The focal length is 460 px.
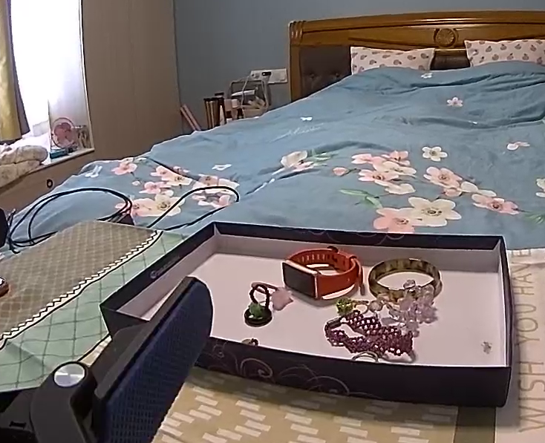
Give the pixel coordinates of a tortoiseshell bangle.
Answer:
(405,277)

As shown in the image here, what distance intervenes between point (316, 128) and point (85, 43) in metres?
1.758

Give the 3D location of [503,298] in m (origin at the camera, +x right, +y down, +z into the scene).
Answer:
(0.172, 0.064, 0.314)

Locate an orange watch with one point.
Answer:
(321, 271)

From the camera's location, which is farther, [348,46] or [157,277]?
[348,46]

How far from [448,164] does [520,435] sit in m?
0.806

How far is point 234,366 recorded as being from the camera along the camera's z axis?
0.978 feet

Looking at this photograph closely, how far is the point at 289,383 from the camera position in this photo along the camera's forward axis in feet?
0.930

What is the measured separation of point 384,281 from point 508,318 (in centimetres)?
13.8

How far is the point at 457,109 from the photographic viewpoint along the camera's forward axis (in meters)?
1.587

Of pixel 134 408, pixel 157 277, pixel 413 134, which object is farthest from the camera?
pixel 413 134

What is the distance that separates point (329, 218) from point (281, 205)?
0.092 meters

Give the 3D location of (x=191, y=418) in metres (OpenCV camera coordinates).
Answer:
(-0.056, 0.123, 0.268)

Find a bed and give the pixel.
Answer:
(466,160)

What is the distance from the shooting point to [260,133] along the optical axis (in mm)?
1463

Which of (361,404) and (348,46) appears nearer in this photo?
(361,404)

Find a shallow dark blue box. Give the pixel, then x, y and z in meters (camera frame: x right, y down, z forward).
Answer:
(347, 375), at (0.041, 0.093, 0.260)

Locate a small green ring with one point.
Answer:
(258, 310)

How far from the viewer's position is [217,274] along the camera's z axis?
0.444 meters

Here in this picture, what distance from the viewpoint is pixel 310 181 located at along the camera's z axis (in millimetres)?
811

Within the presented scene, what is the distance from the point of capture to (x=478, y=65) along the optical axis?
1.807 m

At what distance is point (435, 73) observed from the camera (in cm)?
191.0
